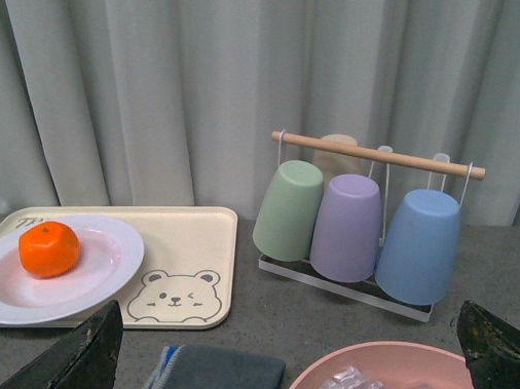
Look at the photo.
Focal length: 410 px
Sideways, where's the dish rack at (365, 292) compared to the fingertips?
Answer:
0.136 m to the right
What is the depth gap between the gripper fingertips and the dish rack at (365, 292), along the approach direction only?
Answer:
0.319 m
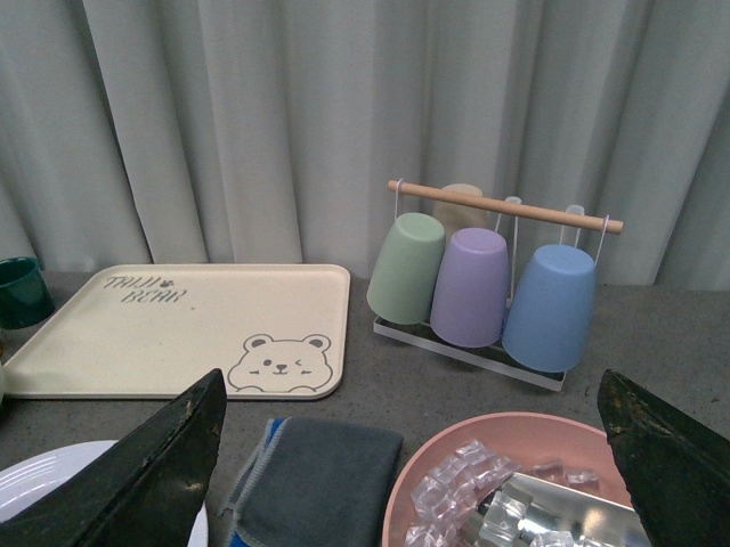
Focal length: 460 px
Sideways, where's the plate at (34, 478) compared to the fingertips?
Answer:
0.290 m to the left
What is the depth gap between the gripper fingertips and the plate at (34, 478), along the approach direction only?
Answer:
0.170 m
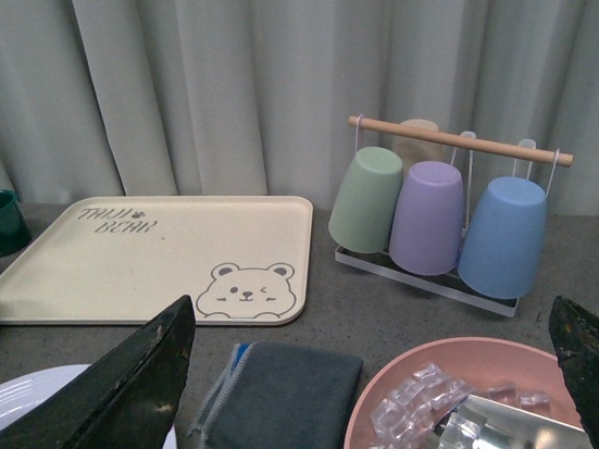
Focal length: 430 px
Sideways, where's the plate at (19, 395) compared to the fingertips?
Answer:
0.286 m to the left
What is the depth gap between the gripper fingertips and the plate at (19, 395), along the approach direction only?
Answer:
0.173 m
